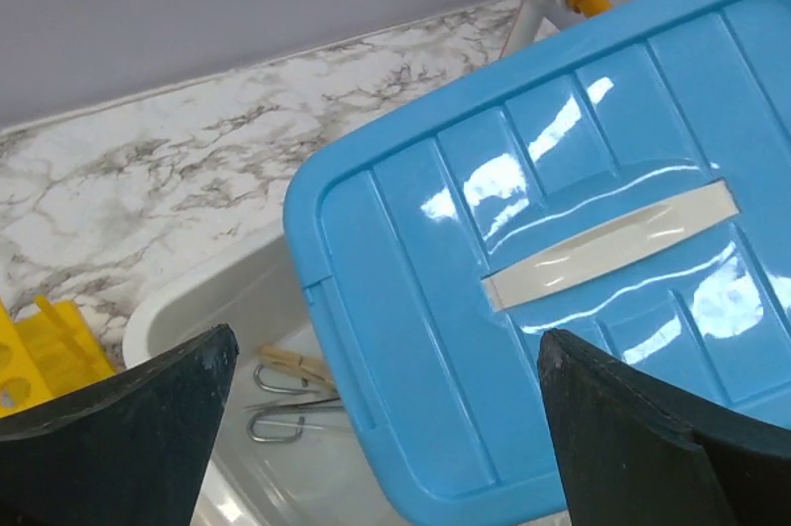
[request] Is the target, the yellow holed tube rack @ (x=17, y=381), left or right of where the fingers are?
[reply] left
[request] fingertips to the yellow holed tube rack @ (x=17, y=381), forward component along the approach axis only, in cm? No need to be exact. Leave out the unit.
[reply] 10
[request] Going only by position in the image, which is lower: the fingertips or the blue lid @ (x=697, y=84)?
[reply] The fingertips
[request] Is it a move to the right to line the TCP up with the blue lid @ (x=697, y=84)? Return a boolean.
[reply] True
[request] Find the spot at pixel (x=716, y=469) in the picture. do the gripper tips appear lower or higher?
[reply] Higher
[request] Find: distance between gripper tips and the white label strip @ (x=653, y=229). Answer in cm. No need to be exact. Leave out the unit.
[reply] 18
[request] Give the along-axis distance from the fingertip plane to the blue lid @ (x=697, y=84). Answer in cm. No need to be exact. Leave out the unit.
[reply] 17
